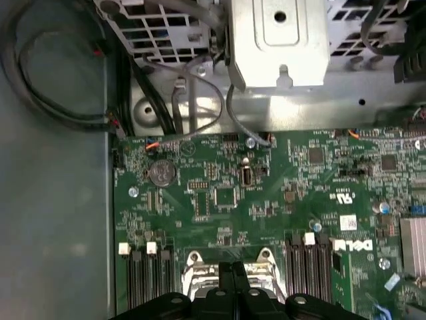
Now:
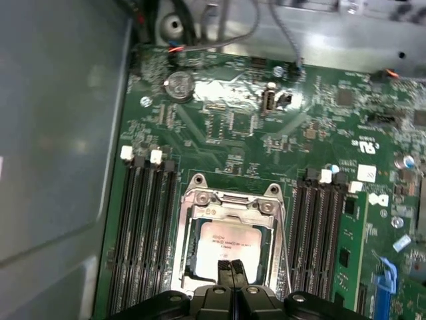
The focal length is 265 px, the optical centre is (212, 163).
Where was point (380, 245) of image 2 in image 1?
[372, 287]
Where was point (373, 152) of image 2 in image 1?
[351, 201]
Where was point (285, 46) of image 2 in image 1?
[254, 113]
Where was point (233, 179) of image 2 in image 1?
[226, 250]
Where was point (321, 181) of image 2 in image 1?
[306, 243]
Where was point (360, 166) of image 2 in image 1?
[341, 217]
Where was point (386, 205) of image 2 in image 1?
[371, 248]
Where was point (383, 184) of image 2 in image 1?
[365, 230]
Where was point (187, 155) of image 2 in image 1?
[180, 235]
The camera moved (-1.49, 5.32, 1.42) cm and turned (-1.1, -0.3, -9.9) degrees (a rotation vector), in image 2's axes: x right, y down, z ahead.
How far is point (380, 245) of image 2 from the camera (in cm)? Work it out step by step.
Match in image 1: (372, 287)
Lens distortion: small
With the camera's turn undone = (372, 287) rotated by (1.1, 0.3, 9.9) degrees = (349, 307)
Disparity in y = 307 - 245 = 62 px
Pixels from centre = 307 - 163 = 144 px
Depth = (focal length × move down - pixels from centre × move ahead) / disparity = (265 × 5.32 - 144 × 1.42) / 62 = (1409.8 - 204.48) / 62 = 1205.32 / 62 = 19.4 cm
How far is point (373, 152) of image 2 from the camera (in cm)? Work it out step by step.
Match in image 1: (351, 201)
Lens distortion: small
With the camera's turn undone = (351, 201) rotated by (1.1, 0.3, 9.9) degrees = (344, 219)
Disparity in y = 219 - 152 = 67 px
Pixels from centre = 219 - 163 = 56 px
Depth = (focal length × move down - pixels from centre × move ahead) / disparity = (265 × 5.32 - 56 × 1.42) / 67 = (1409.8 - 79.52) / 67 = 1330.28 / 67 = 19.9 cm
